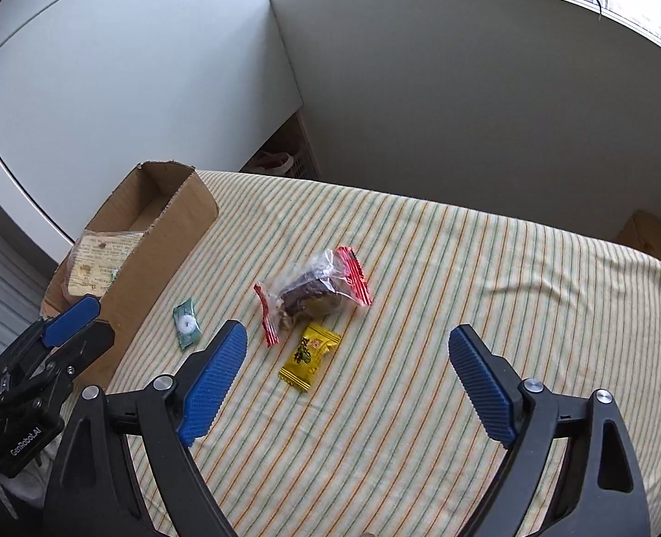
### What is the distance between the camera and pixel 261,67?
0.504 m

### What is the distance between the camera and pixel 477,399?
0.078 m

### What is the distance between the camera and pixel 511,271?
0.188 m

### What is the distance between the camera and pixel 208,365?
0.082 m

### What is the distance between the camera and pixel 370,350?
0.189 m

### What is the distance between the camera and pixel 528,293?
0.176 m

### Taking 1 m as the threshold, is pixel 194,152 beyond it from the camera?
Nope

